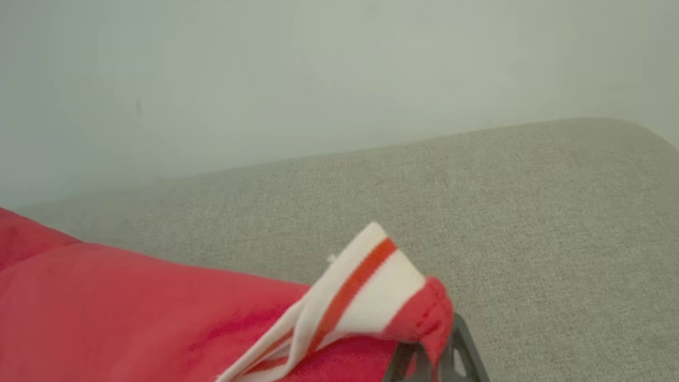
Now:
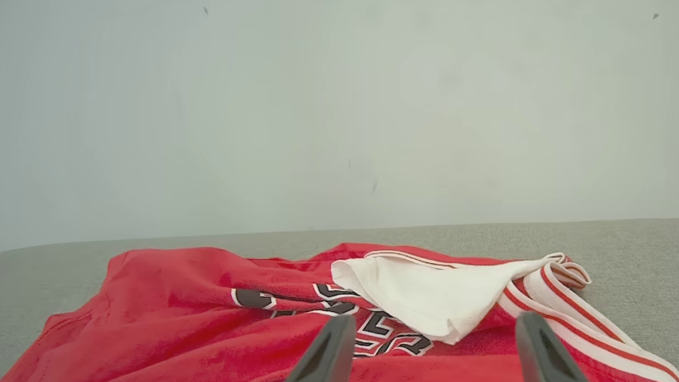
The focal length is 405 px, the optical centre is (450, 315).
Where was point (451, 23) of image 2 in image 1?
out of view
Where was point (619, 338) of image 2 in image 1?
moved
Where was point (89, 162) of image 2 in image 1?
out of view
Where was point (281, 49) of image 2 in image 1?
out of view
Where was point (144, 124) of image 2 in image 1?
out of view
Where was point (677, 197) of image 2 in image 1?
[538, 79]
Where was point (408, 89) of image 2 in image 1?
out of view
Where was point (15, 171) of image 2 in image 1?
out of view
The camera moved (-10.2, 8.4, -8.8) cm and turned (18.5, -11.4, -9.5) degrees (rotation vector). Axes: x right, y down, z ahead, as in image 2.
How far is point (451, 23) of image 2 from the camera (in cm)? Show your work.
Match in image 1: out of view, so can't triangulate
Depth ≈ 50.1 cm
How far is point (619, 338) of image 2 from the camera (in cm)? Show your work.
Match in image 1: it moved, so can't triangulate
Depth ≈ 24.0 cm
